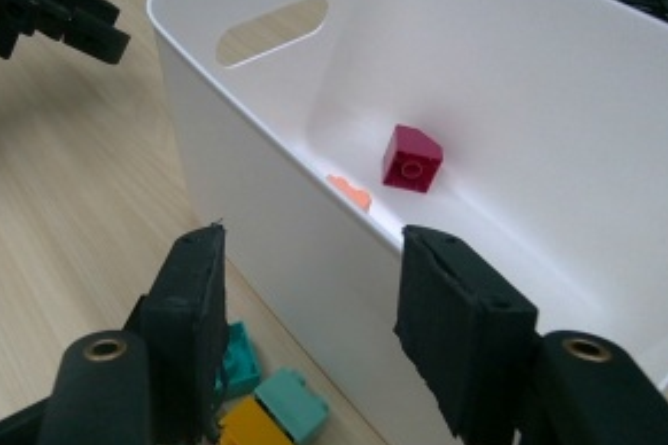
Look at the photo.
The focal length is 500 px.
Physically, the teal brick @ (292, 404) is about 0.031 m in length.
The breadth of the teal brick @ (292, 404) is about 0.021 m.
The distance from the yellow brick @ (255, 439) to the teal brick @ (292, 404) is 0.023 m.
